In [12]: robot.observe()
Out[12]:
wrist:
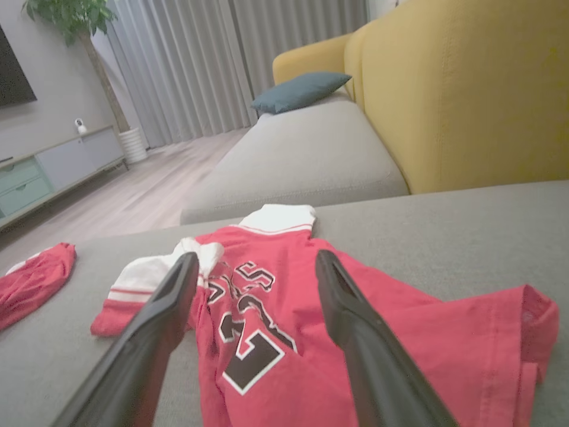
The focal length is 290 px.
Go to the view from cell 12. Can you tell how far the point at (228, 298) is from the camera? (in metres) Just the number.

0.26

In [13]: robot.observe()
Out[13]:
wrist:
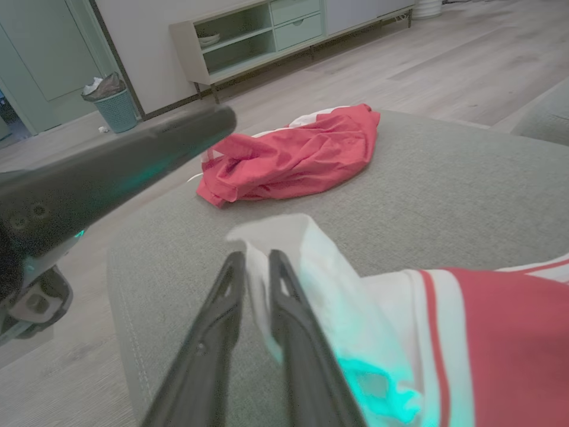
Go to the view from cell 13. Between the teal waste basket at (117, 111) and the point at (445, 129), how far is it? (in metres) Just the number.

2.21

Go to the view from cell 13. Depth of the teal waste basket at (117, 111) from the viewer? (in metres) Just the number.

2.01

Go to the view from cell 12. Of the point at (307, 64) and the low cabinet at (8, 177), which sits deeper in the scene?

point at (307, 64)

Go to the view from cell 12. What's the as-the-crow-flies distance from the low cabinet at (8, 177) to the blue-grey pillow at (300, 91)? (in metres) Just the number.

2.10

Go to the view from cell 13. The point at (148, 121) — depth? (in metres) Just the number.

2.11

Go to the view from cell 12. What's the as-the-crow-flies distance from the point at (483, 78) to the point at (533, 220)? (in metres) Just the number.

0.25

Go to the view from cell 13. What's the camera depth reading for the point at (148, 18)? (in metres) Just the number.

1.91

